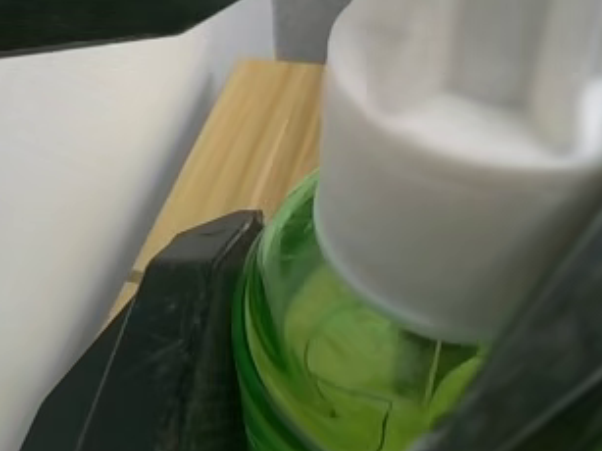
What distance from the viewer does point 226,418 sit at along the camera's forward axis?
0.232 ft

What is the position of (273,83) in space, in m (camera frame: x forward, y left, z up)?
(0.539, 0.019, 0.099)

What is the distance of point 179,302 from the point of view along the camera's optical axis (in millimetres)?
71

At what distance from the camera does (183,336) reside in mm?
68

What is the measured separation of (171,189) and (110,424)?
0.403m

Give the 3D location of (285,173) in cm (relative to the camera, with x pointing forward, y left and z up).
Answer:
(46.5, 0.9, 3.1)

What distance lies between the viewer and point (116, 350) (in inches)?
2.70

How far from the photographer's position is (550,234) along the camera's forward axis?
0.055m

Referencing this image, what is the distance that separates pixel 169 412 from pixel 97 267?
32.6 cm

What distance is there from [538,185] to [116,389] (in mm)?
37

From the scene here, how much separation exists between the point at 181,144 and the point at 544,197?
0.427 m

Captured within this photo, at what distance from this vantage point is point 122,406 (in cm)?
6.3

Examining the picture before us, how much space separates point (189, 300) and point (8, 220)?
25.1 centimetres

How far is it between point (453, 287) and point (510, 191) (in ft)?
0.034

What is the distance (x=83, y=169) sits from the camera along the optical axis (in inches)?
14.03

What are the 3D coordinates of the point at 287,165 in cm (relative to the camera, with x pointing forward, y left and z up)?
(47.0, 0.8, 3.7)

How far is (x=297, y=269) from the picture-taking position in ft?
0.224

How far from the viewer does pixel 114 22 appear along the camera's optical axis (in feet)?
0.227
